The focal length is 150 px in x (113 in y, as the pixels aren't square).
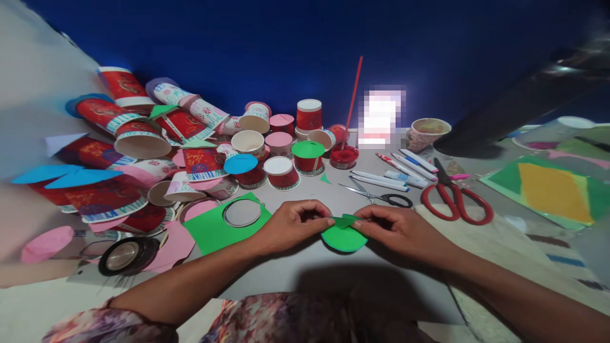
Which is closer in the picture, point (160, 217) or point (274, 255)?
point (274, 255)

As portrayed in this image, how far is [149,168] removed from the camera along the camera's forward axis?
0.281 metres

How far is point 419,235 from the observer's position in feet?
0.585

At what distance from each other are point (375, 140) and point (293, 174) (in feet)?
0.788

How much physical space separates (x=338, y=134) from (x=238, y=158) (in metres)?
0.233

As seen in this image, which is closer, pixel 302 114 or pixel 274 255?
pixel 274 255

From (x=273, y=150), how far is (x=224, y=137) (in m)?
0.132

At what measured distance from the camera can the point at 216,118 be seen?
0.324 m

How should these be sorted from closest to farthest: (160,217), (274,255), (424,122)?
(274,255), (160,217), (424,122)

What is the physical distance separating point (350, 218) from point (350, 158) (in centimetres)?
17.5

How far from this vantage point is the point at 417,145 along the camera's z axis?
34.9 centimetres

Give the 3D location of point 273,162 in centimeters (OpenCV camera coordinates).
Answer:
(-4.9, -2.6, 28.8)

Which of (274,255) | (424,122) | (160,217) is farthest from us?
(424,122)

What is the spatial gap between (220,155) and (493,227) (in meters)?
0.533

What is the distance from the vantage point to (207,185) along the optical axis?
277 millimetres

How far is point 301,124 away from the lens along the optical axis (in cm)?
36.6

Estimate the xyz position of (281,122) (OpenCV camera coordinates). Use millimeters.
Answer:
(-43, -161, 363)

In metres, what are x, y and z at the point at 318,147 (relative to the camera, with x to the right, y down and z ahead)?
(0.038, -0.067, 0.301)

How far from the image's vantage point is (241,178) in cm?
30.7

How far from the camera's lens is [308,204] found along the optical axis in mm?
228

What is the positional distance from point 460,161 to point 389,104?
242mm

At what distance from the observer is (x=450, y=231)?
254 mm

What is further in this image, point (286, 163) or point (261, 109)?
point (261, 109)
